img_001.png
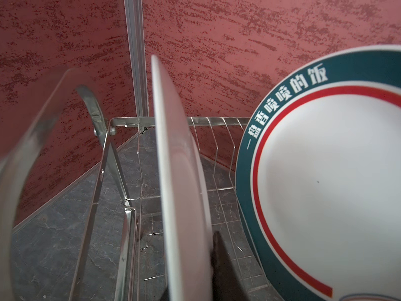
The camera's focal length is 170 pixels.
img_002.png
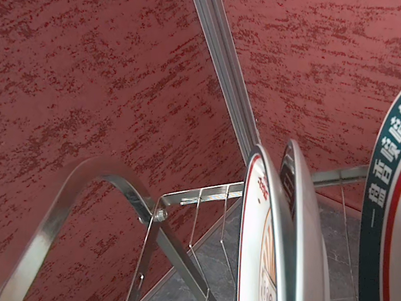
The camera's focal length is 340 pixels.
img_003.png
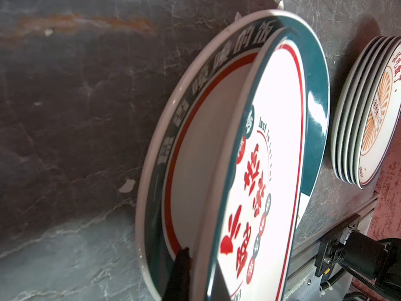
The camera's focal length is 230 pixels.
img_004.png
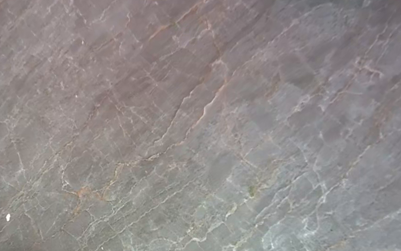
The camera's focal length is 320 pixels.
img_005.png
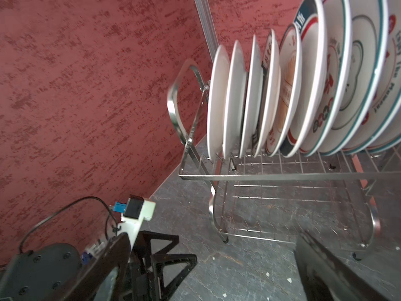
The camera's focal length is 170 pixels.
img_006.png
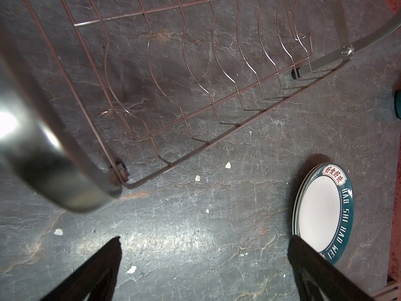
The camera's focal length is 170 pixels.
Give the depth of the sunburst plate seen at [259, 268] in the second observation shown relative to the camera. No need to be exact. 203 millimetres.
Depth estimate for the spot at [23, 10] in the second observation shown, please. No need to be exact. 489 millimetres.
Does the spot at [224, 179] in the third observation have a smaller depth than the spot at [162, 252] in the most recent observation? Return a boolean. True
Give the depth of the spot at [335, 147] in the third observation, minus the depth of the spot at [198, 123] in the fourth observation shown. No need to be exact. -43 millimetres.
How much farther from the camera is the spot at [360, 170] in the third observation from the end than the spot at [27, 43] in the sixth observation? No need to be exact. 141 millimetres.
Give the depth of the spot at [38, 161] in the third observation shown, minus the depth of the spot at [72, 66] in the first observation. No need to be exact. -305 millimetres.
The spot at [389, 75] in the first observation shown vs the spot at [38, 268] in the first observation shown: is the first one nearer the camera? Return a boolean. True
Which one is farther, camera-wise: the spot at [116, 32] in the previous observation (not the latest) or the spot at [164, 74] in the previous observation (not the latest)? The spot at [164, 74] in the previous observation (not the latest).
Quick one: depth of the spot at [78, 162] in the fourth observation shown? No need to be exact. 316 millimetres.
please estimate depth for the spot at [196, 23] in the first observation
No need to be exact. 412 millimetres.
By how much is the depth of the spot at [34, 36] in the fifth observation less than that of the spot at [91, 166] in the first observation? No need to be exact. 188 millimetres.
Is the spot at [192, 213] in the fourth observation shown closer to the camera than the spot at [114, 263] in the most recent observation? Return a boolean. False
